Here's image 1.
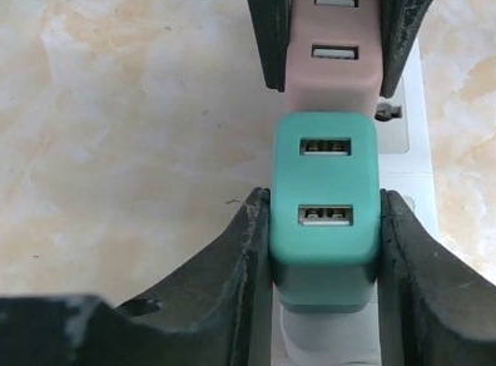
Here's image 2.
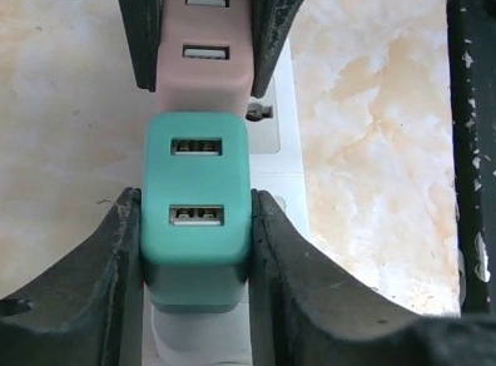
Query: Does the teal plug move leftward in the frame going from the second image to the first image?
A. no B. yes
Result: A
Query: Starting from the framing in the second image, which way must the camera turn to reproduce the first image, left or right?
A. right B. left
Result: B
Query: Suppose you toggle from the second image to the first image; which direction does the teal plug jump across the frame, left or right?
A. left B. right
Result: B
